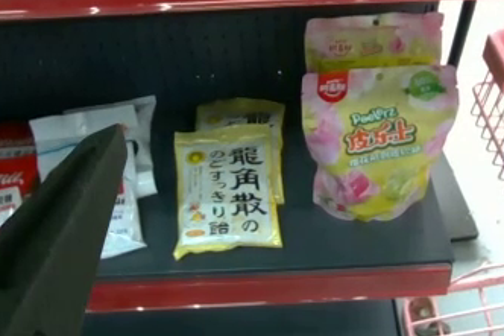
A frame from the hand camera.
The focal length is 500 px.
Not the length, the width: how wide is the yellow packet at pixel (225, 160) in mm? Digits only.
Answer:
120
